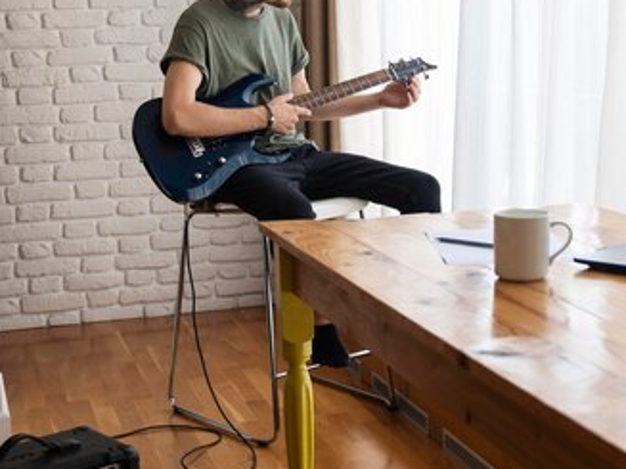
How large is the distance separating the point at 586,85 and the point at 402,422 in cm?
104

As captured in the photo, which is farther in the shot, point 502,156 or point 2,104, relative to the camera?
point 2,104

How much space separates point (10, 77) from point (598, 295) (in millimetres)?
3163

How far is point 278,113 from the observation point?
311cm

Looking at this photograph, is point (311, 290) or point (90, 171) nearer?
point (311, 290)

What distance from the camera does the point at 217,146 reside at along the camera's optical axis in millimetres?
3093

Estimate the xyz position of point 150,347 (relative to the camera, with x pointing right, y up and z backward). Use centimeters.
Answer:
(-57, -40, -404)

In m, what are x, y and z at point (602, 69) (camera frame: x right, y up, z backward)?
(0.67, 0.38, -2.68)

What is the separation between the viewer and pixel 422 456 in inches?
114

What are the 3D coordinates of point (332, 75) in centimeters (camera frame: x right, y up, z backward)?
(7, 55, -401)

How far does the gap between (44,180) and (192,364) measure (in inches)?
40.5

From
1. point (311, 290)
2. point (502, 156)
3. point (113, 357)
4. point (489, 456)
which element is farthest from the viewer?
point (113, 357)

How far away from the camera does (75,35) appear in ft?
14.0

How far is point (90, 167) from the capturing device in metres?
4.36

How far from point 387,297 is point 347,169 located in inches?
68.3

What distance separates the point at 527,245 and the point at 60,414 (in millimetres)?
2087

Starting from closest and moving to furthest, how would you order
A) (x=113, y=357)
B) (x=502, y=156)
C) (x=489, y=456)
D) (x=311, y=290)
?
(x=311, y=290) → (x=489, y=456) → (x=502, y=156) → (x=113, y=357)

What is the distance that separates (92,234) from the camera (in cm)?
441

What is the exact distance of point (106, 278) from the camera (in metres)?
4.45

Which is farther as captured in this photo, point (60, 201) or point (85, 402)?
point (60, 201)

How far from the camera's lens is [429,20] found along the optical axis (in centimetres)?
357

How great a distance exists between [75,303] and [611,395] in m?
3.54

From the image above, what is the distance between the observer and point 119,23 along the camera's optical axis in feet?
14.1
